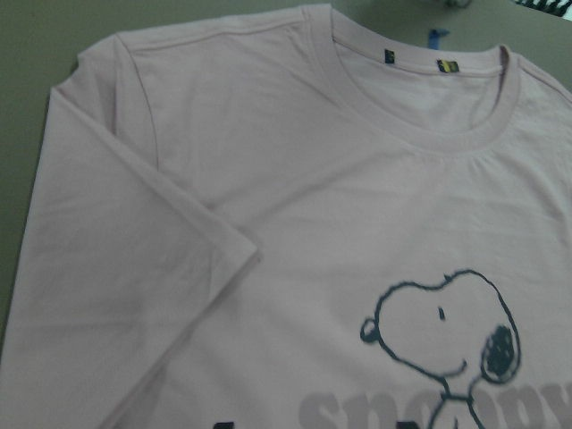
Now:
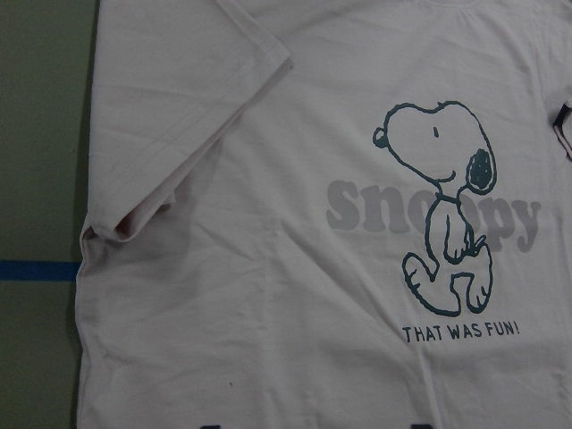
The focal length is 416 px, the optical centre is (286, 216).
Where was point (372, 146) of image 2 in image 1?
[359, 343]
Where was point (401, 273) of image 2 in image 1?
out of view
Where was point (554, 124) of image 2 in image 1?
out of view
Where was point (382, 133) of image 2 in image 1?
[372, 325]
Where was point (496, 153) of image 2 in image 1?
[520, 327]
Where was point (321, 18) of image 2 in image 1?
[299, 193]
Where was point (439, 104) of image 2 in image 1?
[446, 276]
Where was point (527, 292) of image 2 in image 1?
out of view
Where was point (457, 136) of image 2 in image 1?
[468, 314]
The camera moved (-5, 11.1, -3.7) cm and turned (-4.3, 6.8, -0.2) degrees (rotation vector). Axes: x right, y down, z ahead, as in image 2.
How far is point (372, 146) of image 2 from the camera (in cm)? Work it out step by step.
In image 1: (359, 343)
Lens distortion: small
Corrected for the turn = (359, 343) rotated by (4.3, -6.8, 0.2) degrees = (308, 308)
Shift in y = 308 - 146 = 162 px
Pixels from centre = 308 - 216 = 92 px
Depth = (focal length · move down - pixels from centre · move ahead) / shift = (416 · 11.1 - 92 · (-3.7)) / 162 = (4617.6 - (-340.4)) / 162 = 4958 / 162 = 30.6 cm
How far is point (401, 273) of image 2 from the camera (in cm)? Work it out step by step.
In image 1: out of view, so can't triangulate
Depth ≈ 29.5 cm
